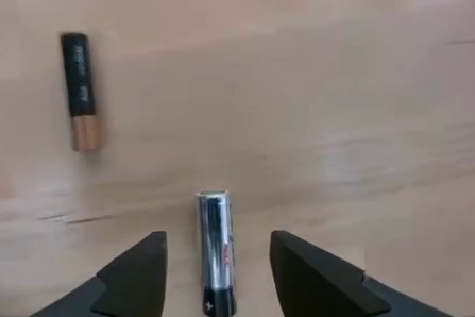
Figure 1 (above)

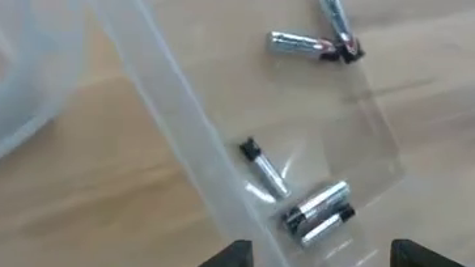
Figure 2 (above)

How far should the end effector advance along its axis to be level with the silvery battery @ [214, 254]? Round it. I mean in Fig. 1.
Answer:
0.02 m.
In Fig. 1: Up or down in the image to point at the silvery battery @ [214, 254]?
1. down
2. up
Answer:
1. down
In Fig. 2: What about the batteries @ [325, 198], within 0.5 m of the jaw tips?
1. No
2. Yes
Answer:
2. Yes
